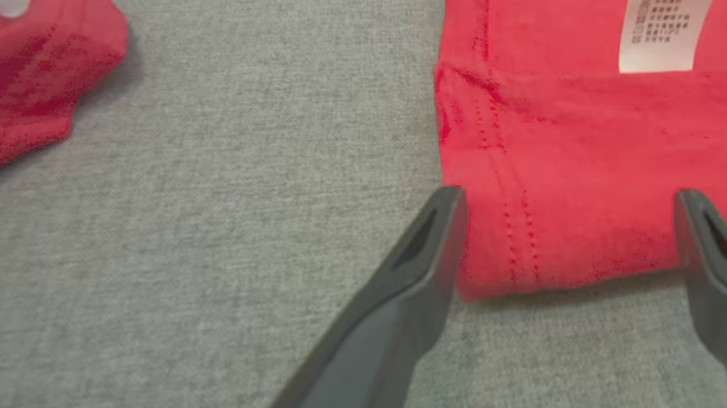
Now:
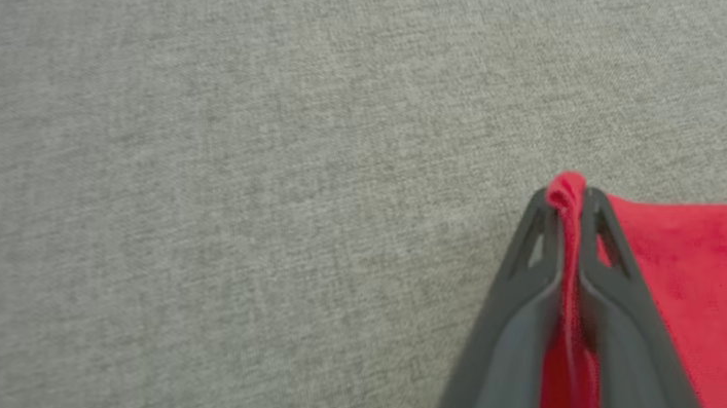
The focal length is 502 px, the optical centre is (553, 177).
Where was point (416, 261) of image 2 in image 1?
out of view
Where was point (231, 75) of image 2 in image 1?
out of view
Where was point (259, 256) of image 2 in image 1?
out of view
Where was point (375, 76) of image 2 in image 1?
out of view
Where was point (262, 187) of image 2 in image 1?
out of view
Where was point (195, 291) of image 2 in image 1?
out of view
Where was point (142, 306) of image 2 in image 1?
out of view
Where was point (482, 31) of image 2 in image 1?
out of view
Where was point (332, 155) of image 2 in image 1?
out of view
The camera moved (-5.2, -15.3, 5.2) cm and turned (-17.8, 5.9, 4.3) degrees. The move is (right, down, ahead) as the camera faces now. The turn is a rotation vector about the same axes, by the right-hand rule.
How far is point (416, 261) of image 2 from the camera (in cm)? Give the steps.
Match in image 1: out of view, so can't triangulate
Estimated depth ≈ 11.5 cm
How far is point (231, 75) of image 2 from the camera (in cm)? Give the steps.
Match in image 1: out of view, so can't triangulate
Estimated depth ≈ 13.0 cm
